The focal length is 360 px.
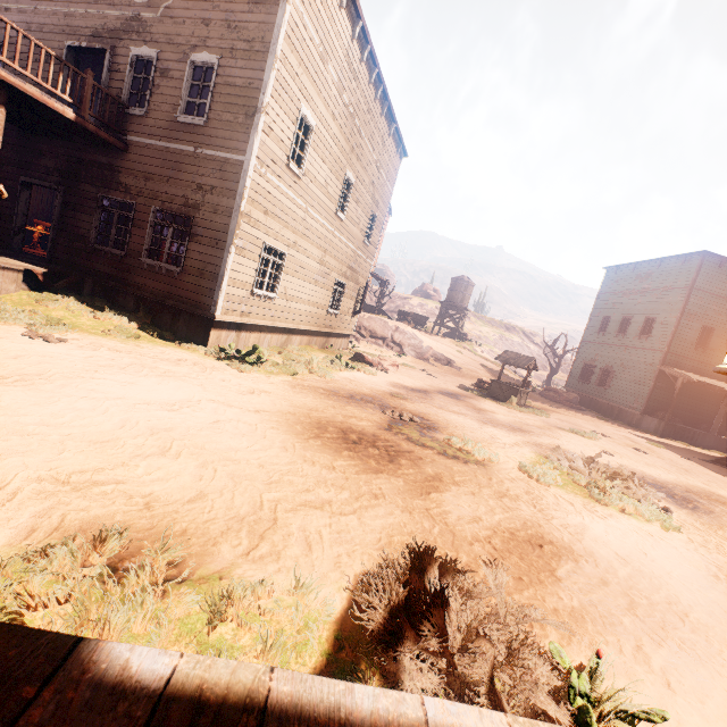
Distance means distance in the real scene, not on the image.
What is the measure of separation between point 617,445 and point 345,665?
14.0m

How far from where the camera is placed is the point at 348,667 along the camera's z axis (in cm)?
215

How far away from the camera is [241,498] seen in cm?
356

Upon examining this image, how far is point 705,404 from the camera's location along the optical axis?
22.8m

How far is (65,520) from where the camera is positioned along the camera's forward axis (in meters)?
2.66

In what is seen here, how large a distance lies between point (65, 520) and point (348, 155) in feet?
47.9

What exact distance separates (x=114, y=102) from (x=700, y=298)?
29771mm

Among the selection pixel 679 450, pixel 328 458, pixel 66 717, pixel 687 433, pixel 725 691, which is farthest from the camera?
pixel 687 433

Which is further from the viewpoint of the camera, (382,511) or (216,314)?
(216,314)

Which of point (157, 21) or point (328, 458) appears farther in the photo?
point (157, 21)

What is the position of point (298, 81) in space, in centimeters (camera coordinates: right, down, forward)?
(-179, -772, 994)

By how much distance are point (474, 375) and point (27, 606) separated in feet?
78.4

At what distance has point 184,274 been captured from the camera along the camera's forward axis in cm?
985

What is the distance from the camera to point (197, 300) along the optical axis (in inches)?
384

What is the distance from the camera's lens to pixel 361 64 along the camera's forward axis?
12.8 m

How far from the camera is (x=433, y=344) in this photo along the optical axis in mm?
27062

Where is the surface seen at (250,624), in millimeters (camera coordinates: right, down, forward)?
(-677, 1562, 2178)

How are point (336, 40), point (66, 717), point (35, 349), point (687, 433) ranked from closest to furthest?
point (66, 717)
point (35, 349)
point (336, 40)
point (687, 433)

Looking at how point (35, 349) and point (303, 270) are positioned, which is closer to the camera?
point (35, 349)

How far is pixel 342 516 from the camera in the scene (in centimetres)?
376

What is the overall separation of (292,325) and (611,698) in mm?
12652

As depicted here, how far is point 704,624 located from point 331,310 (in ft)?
48.7

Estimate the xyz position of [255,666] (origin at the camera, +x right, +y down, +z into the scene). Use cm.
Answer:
(-30, 84, 101)
